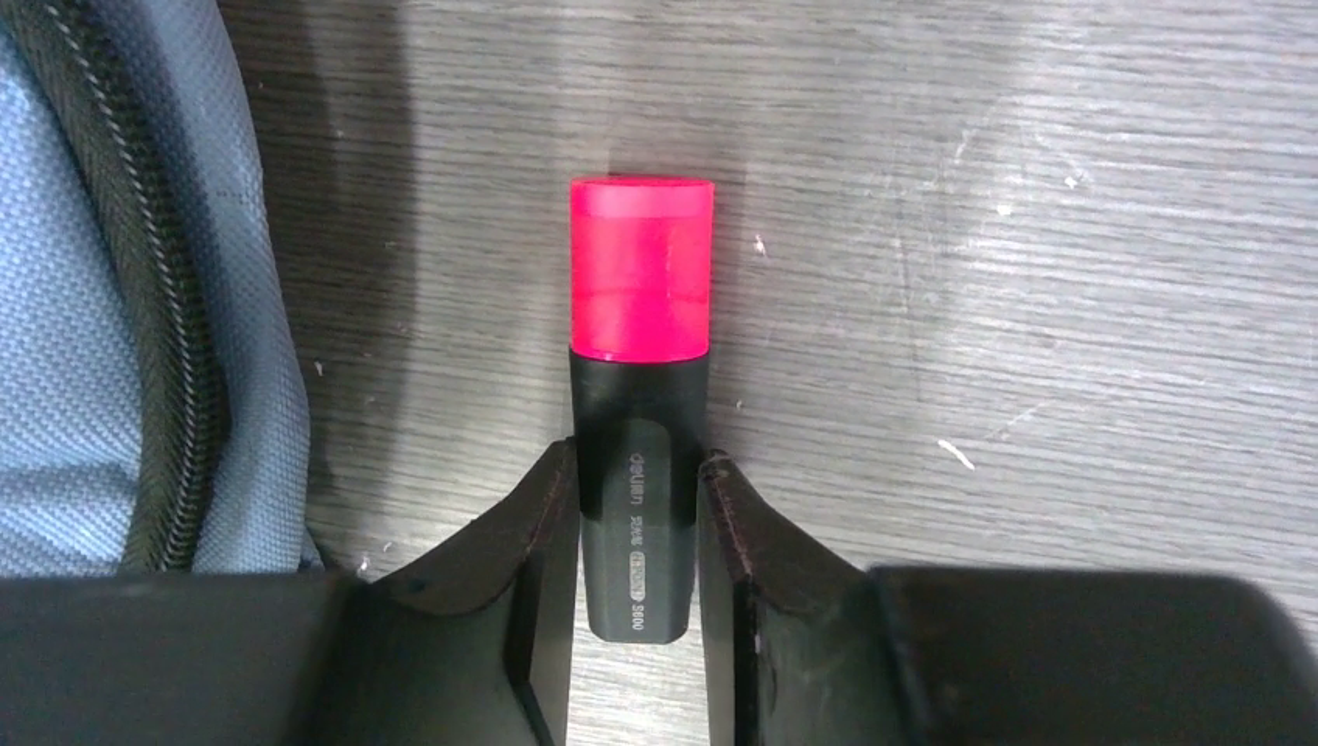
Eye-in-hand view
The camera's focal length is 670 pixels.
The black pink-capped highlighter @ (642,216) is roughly 2.6 centimeters across.
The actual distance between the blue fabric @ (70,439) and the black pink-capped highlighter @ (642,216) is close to 11.3 centimeters.
